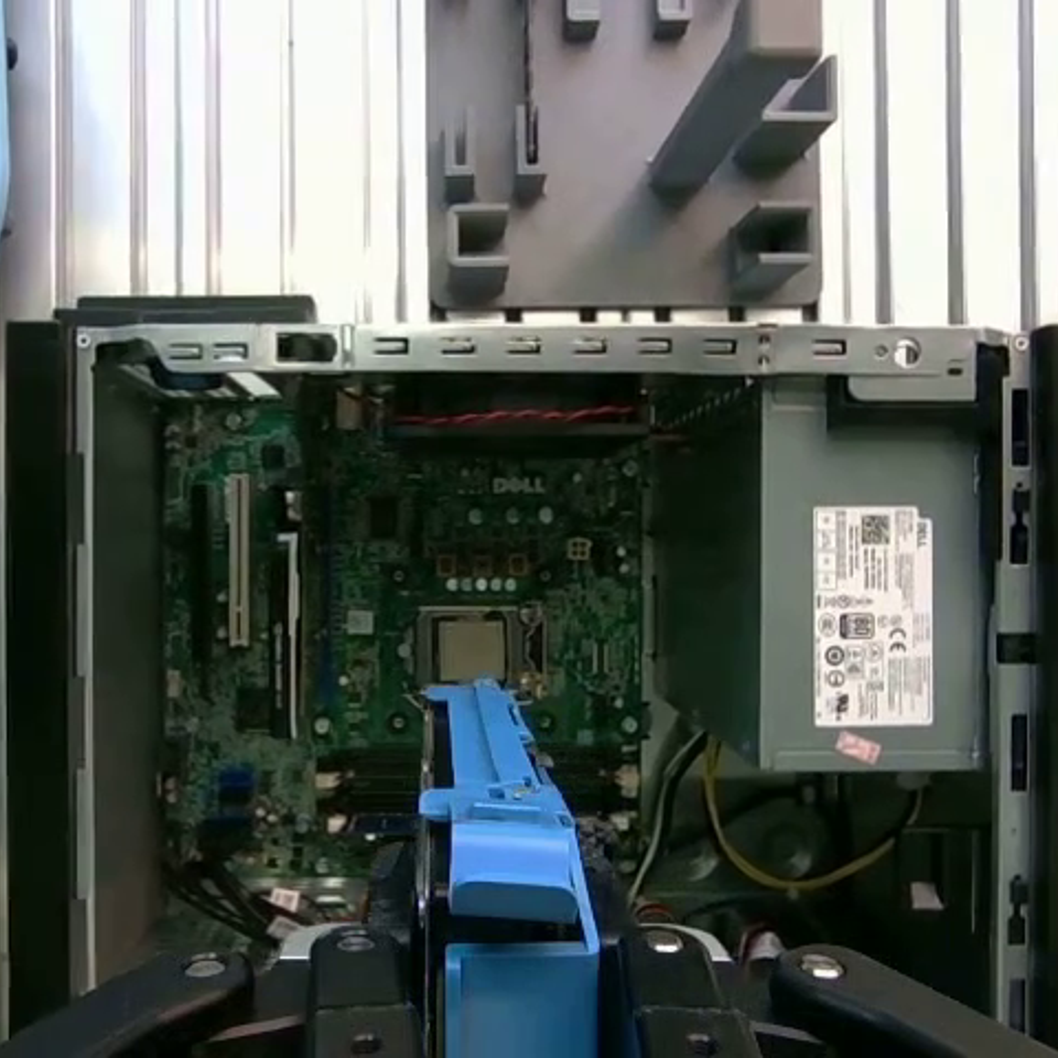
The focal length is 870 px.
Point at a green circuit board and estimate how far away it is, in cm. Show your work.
Location: (422, 567)
Edges: (166, 634), (640, 634)
Size in pixels = 640 - 166 = 474 px
Physical size ≈ 24.2 cm
Distance from the camera = focal length · physical size / size in pixels = 870 · 24.2 / 474 = 44.4 cm
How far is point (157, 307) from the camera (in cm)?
32.2
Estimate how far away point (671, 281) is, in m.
0.457
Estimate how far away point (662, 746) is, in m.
0.454
